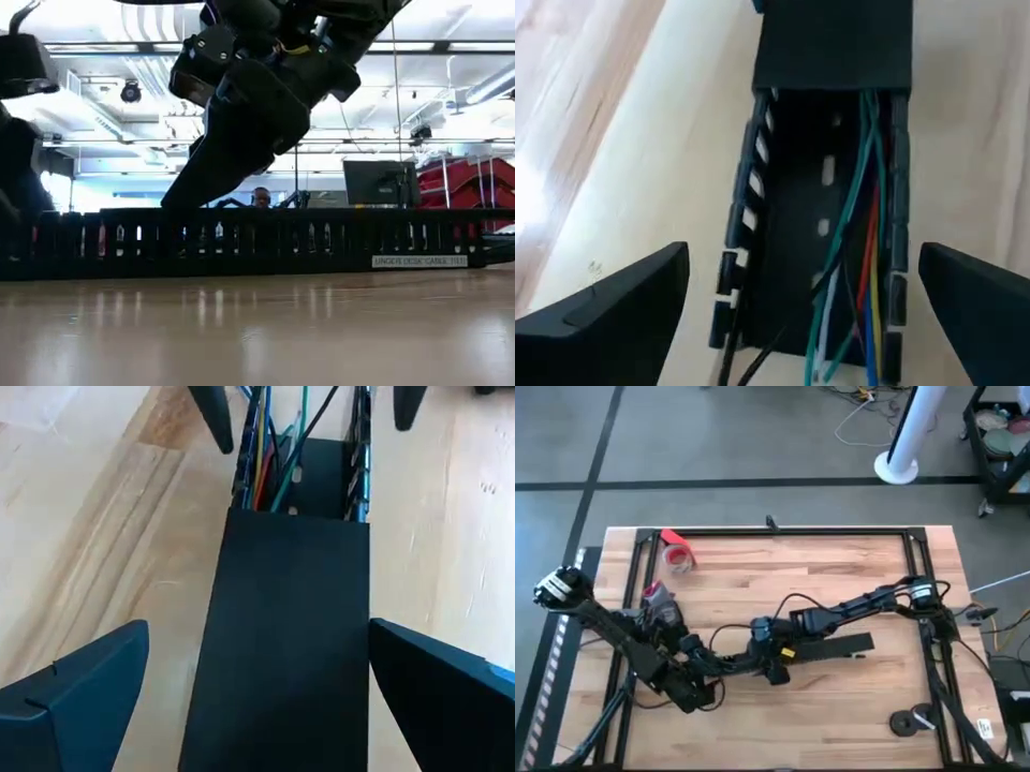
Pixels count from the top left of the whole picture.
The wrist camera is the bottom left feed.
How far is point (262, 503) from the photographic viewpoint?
0.426ft

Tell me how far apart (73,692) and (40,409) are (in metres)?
0.221

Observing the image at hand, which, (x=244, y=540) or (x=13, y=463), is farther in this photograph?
(x=13, y=463)

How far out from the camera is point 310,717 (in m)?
0.092

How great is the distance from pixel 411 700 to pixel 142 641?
0.073 meters

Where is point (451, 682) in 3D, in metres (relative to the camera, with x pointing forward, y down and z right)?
(0.075, 0.022, 0.041)

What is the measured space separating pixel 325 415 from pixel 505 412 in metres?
0.101

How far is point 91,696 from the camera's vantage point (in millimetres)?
69

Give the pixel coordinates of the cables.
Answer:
(270,450)

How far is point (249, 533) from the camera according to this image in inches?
4.40

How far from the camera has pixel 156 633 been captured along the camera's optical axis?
0.513 feet

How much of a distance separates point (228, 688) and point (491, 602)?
0.133 m

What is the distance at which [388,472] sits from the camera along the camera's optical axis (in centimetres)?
19.1

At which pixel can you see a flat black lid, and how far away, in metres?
(286,633), 0.100 metres

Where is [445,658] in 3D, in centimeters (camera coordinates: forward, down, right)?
(8.0, 1.8, 4.2)

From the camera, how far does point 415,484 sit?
7.39 inches

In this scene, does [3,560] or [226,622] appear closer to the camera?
[226,622]

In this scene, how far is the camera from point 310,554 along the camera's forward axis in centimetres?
11.0
